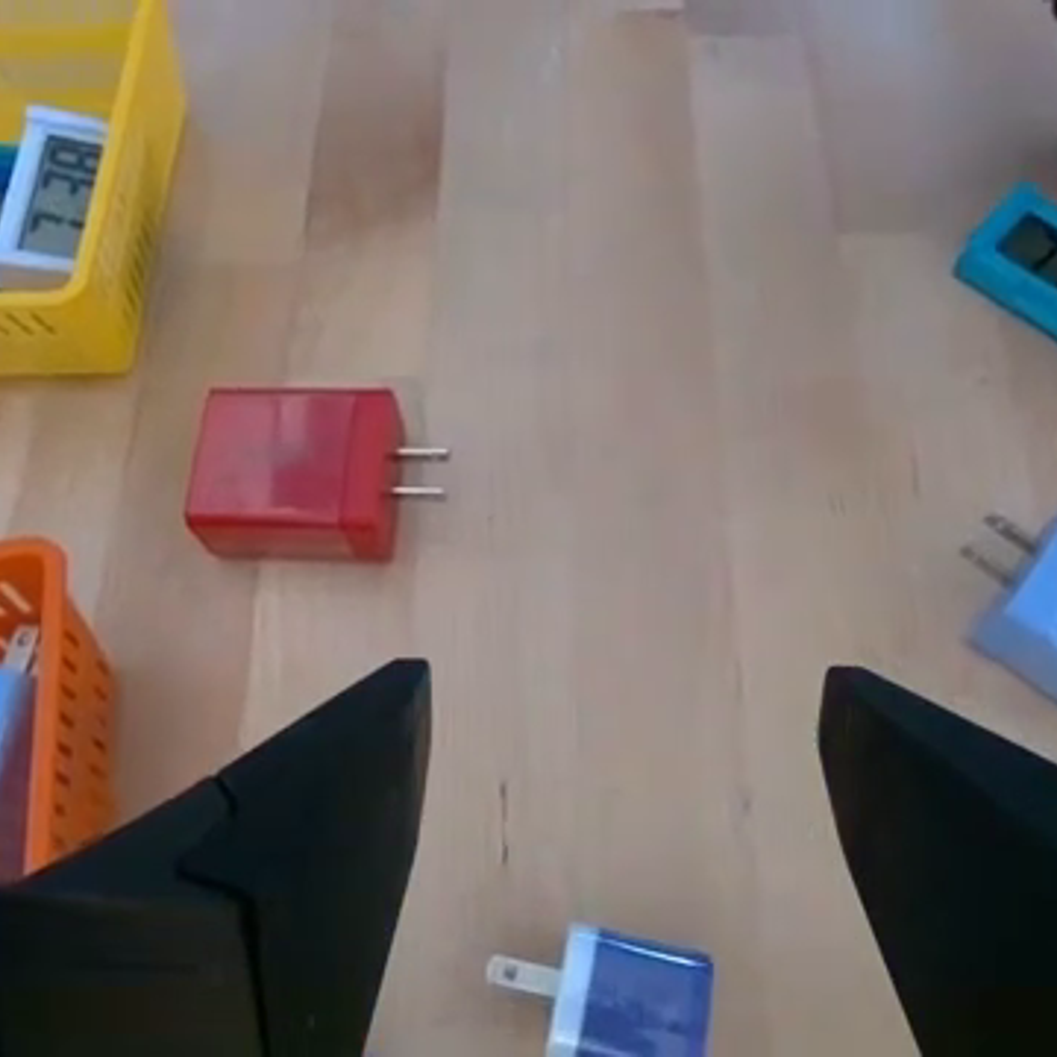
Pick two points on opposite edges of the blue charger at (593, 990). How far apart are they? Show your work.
True span: about 4.5 cm
Opposite edges: (518, 990), (712, 990)
Apparent span = 712 - 518 = 194 px
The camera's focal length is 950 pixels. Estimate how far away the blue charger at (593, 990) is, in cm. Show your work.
Depth = focal length * true span / apparent span = 950 * 4.5 / 194 = 22.0 cm
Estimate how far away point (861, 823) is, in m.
0.094
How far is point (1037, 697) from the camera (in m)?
0.262
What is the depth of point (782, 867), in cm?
24.6
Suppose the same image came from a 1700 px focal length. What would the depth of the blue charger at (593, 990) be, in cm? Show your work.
Depth = focal length * true span / apparent span = 1700 * 4.5 / 194 = 39.4 cm
